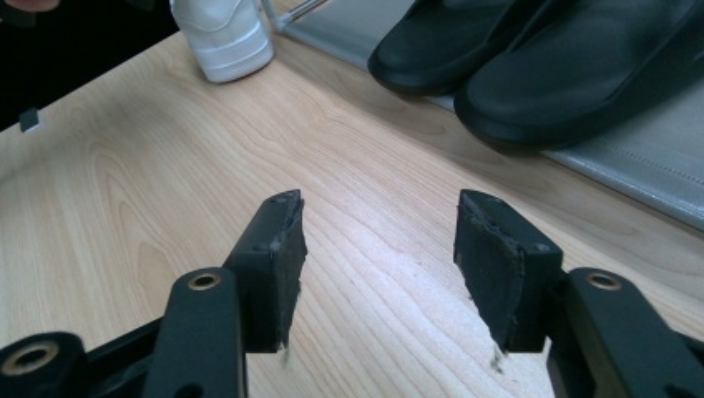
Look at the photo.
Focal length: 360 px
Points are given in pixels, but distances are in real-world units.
How far from point <356, 281> is point <674, 257>? Use a full sentence.
Measured in 3D, the distance from point <674, 257> to point <356, 281> is 166 millimeters.
the depth at point <674, 257>? Tell me briefly.
Point <674, 257> sits 183 millimeters from the camera.
Checking: how far is point <638, 211> from my camera right now? Use a full sentence.
Relative to the camera, point <638, 211> sits at a depth of 201 millimeters.
Along the viewing direction, how far away is point <671, 266>? Tell me briefly.
Along the camera's viewing axis, point <671, 266> is 181 millimeters out.
How far into the scene is point <50, 264>, counting from the camera? Tell me briefly.
Measured from the camera, point <50, 264> is 280 millimeters away.
Can you tell me which is farther away, point <239, 160> or point <356, 281>? Tell me briefly.
For point <239, 160> versus point <356, 281>, the deeper object is point <239, 160>.
In this picture, how far from the camera is point <409, 125>? Tell me briefly.
The camera's distance to point <409, 125> comes out to 284 millimeters.
distance point <50, 264> and point <409, 125>
Tell me briefly.
Going straight from point <50, 264> to point <409, 125> covers 301 millimeters.
